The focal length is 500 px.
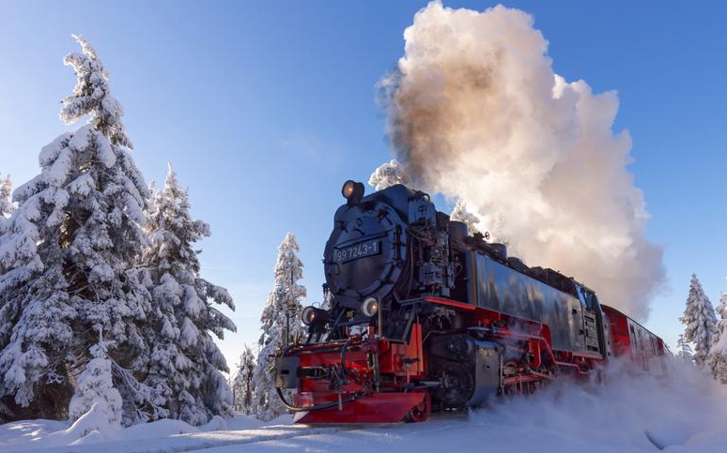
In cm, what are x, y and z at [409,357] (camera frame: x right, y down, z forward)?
(69, 200, 762)

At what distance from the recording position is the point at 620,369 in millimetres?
16553

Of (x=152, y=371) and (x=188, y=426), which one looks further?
(x=152, y=371)

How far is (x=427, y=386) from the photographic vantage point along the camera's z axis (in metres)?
7.85

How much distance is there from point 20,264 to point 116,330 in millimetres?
2987

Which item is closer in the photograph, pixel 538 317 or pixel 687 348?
pixel 538 317

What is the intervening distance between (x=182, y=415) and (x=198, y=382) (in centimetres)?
141

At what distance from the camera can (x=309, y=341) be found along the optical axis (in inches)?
376

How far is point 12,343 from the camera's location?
40.9ft

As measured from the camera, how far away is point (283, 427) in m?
6.53

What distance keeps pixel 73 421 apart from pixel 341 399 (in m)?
8.23

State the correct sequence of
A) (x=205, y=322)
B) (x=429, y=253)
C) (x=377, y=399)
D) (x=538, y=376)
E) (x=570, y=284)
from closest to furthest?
1. (x=377, y=399)
2. (x=429, y=253)
3. (x=538, y=376)
4. (x=570, y=284)
5. (x=205, y=322)

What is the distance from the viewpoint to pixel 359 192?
10.3m

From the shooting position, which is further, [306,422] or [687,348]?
[687,348]

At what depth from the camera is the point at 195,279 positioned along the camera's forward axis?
2023cm

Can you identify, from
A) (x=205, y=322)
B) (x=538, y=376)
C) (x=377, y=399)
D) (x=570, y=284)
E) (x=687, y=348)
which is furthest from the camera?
(x=687, y=348)

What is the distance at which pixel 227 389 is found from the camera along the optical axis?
18.6 m

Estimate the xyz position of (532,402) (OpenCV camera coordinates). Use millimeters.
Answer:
(3226, 3389, 9714)

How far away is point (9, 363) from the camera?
12.1m

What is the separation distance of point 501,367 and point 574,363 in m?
5.10

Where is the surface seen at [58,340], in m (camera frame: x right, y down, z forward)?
(-7.90, 2.97, 12.56)

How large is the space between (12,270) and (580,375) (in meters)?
15.8

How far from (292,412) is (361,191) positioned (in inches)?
180
